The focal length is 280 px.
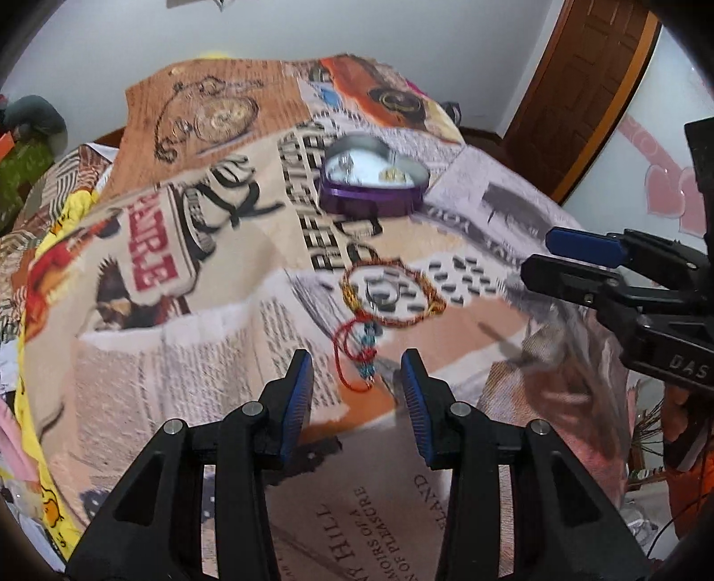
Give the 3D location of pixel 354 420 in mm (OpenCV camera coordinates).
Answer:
(-1, 62, 119)

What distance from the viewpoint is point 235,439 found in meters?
0.061

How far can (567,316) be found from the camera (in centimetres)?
16.9

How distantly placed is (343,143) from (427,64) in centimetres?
154.1

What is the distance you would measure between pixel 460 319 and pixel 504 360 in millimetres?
40

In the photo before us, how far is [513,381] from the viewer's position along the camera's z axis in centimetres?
13.2

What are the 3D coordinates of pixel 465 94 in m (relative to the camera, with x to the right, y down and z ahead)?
(0.729, -1.309, 1.422)

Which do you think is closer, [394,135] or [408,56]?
[394,135]

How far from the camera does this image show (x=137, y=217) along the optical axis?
7.33 inches

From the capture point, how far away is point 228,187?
248 mm

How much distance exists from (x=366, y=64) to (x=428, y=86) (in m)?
1.057

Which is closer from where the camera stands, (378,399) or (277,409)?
(277,409)

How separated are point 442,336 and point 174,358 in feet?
0.532

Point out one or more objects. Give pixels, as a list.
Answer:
- purple heart-shaped tin [371,179]
- beaded bracelet [393,293]
- wooden door [580,90]

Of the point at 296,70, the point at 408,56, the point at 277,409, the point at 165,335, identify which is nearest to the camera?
the point at 277,409

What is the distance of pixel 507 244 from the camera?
0.228 meters

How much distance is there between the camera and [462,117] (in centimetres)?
161.1

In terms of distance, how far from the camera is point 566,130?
1.186 meters
